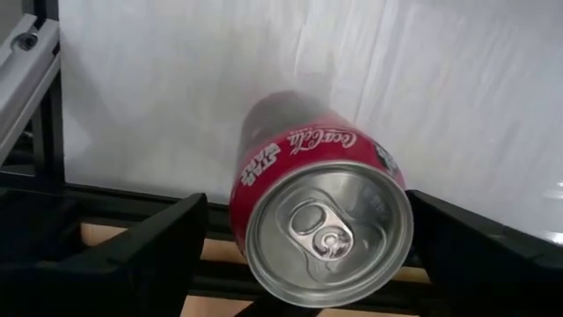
1. the surface at (132,154) further from lens than the red cola can at (325,220)
Yes or no?
yes
2. Distance, the surface at (275,211) to the surface at (272,255)? Tell me briefly.
Best guess: 16mm.
3. How far does the surface at (470,267) sit from the red cola can at (325,220)? Tell me briefly.
Best guess: 40mm.
4. How far is the surface at (489,31) located from the surface at (418,244)? Tell me briefly.
Somewhere around 174mm.
5. the depth at the surface at (275,211)? Tell me briefly.
Looks like 89mm.
6. what is distance of the surface at (489,31) to the camera
Answer in a sentence.
It's about 190mm away.
7. Pick the nearer of the surface at (418,244) and the surface at (470,267). Tell me briefly.
Going with the surface at (470,267).
